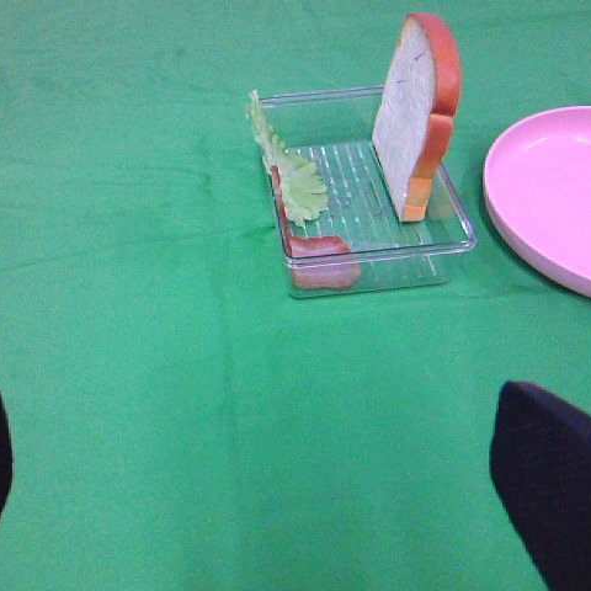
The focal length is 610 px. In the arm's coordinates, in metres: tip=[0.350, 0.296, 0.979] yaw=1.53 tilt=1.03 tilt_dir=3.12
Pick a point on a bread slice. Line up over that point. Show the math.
Bread slice: at (419, 111)
Where the gripper would land: below the image
Error right in the image ≈ 0.120 m
Error up in the image ≈ 0.305 m
Image right, in the arm's axes = (cos(yaw), sin(yaw)) = (cos(1.53), sin(1.53)) = (0.041, 0.999)
Image up, in the arm's axes = (-sin(yaw), cos(yaw)) = (-0.999, 0.041)
Move = error right · image right + error up · image up = 0.120 · (0.041, 0.999) + 0.305 · (-0.999, 0.041) = (-0.300, 0.132) m
Goal = tip + move = (0.350, 0.296) + (-0.300, 0.132) = (0.050, 0.428) m
Distance to move = √((-0.300)² + 0.132²) = 0.328 m
Lined up already (within 0.02 m)? 0.328 ≥ 0.02, so no
